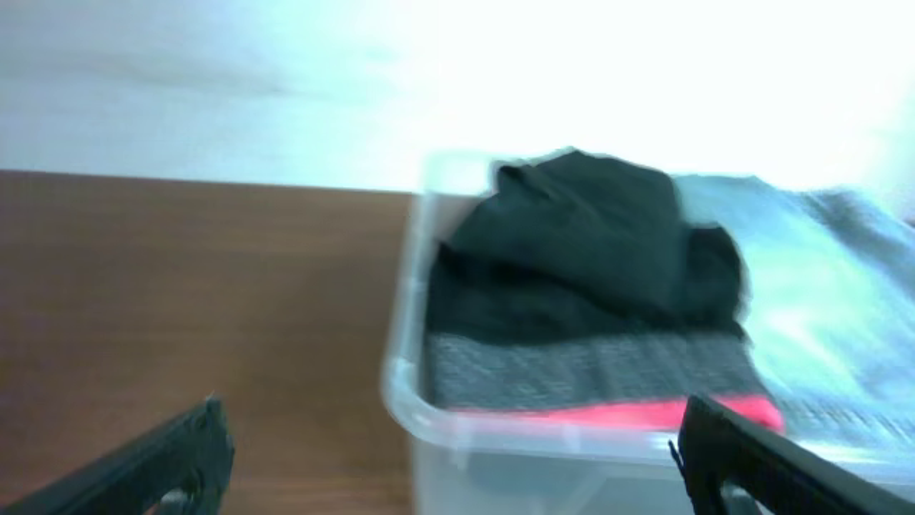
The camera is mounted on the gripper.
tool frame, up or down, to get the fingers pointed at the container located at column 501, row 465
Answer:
Down.
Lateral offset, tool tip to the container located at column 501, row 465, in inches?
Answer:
Right: 0.8 in.
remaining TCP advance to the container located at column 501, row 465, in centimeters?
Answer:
7.5 cm.
